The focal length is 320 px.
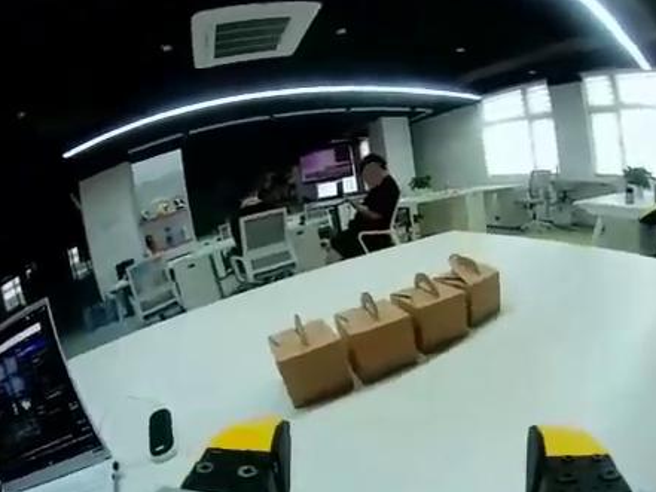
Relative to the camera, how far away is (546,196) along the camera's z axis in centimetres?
398.7

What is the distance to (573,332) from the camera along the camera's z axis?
0.392 metres

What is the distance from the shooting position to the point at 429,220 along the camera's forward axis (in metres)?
4.912

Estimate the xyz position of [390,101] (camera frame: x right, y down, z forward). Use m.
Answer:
(1.070, -2.848, 5.613)

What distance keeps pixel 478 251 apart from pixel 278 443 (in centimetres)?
104.4

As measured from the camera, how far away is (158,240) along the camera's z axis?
3.571 meters

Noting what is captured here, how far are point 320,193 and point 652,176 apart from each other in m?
3.650

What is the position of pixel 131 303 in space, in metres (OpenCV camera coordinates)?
(-2.096, 0.502, 2.783)

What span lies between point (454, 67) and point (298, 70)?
7.376ft

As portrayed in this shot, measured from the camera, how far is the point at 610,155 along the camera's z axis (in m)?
3.092

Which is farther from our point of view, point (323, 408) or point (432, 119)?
point (432, 119)

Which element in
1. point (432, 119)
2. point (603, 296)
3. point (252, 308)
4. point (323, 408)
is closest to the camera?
point (323, 408)

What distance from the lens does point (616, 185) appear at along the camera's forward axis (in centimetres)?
305.0

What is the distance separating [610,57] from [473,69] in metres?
2.151

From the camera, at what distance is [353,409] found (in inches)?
15.05

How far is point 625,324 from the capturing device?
1.147 feet

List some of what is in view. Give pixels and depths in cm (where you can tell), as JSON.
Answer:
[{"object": "large white table", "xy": [586, 348], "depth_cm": 33.9}, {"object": "open laptop", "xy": [21, 400]}, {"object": "dark mouse", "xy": [161, 430], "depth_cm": 38.5}, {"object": "seated person", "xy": [375, 202], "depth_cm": 267.1}]

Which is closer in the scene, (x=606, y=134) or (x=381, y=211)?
(x=381, y=211)
